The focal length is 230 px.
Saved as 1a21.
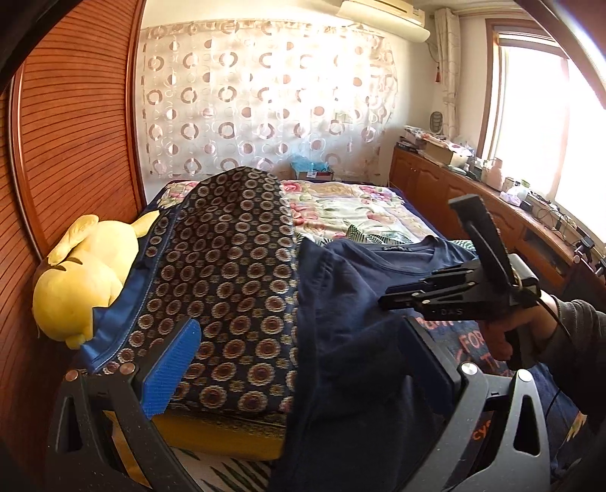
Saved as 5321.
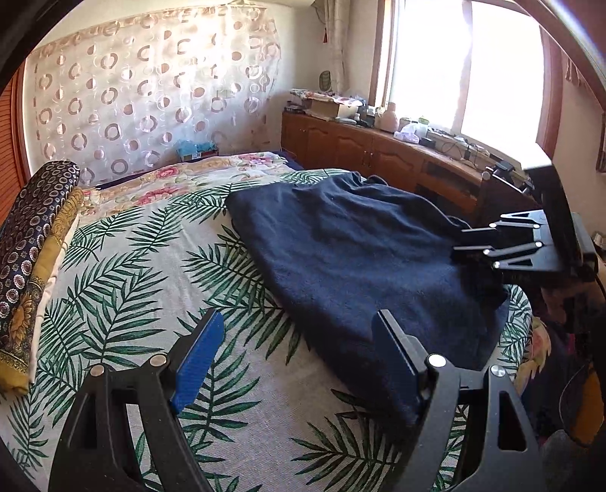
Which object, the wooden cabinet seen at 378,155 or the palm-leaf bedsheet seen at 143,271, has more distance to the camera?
the wooden cabinet
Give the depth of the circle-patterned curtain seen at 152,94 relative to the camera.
1.19 m
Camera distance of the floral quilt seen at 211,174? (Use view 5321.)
1.04 m
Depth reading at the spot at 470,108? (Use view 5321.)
1.01 m
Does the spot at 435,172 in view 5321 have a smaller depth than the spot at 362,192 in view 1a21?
yes
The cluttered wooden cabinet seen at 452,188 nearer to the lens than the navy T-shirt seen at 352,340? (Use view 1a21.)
no
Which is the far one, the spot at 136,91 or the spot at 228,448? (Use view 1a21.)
the spot at 136,91
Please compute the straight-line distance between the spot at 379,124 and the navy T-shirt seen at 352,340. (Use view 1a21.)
2.10 m
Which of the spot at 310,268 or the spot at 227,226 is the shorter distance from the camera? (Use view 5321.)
the spot at 310,268
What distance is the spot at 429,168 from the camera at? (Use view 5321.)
1.07 m
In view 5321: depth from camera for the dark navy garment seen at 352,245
0.23 m
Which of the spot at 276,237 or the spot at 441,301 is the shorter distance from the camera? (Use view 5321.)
the spot at 441,301
